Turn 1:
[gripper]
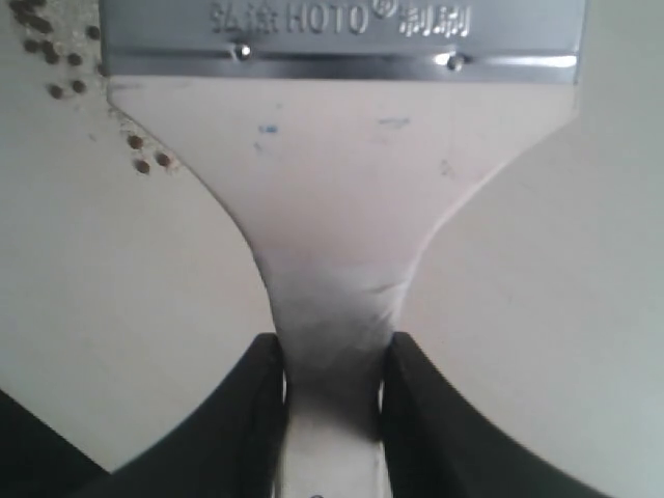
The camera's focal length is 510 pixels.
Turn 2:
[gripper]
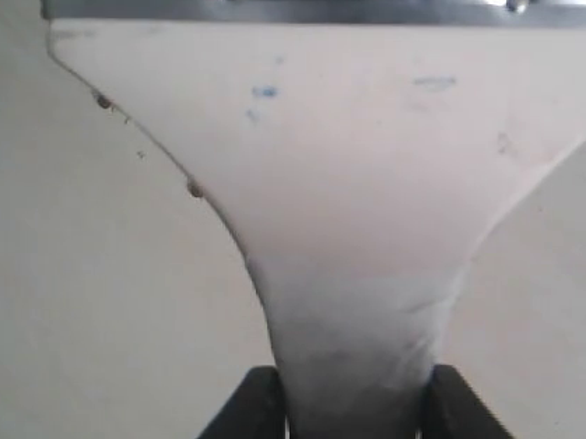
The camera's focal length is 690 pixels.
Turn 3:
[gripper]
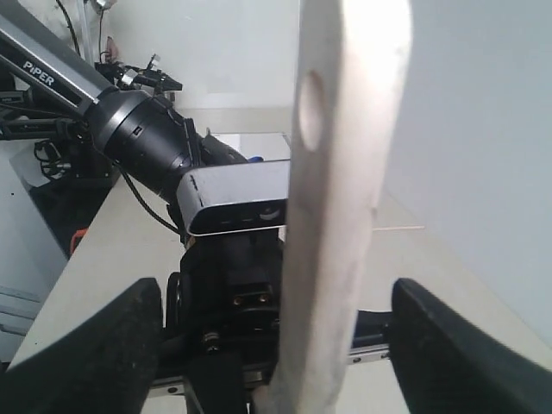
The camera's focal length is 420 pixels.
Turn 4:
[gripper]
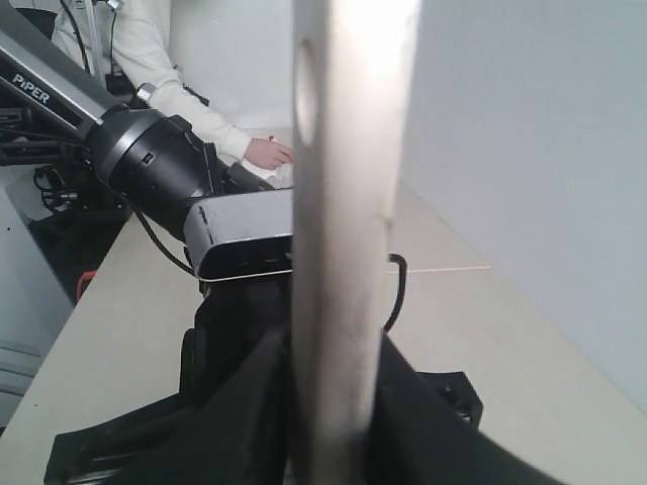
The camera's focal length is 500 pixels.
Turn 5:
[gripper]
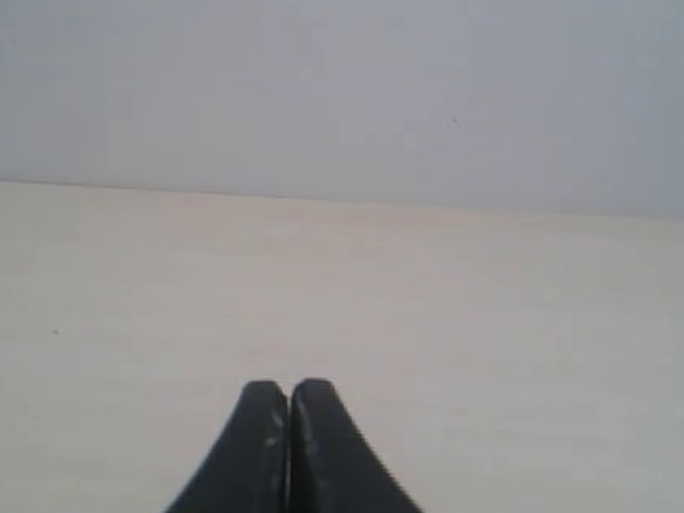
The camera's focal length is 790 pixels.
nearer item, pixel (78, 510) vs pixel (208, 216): pixel (78, 510)
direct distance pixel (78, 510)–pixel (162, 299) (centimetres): 19
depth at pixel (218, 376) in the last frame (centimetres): 47
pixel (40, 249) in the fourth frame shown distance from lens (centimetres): 120
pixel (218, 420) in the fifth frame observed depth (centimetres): 44
